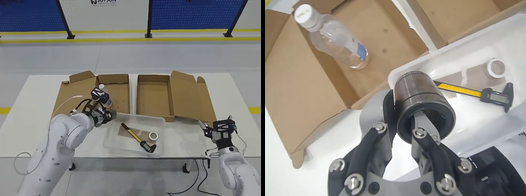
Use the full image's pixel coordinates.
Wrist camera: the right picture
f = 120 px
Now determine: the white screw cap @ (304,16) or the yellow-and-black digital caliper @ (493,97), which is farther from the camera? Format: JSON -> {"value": "yellow-and-black digital caliper"}
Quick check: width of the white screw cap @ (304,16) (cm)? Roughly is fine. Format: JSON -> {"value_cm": 3}
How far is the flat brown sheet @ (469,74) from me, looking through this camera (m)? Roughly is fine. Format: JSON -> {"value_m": 0.31}
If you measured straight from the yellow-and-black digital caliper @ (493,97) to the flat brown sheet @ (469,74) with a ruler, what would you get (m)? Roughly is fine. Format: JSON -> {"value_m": 0.08}
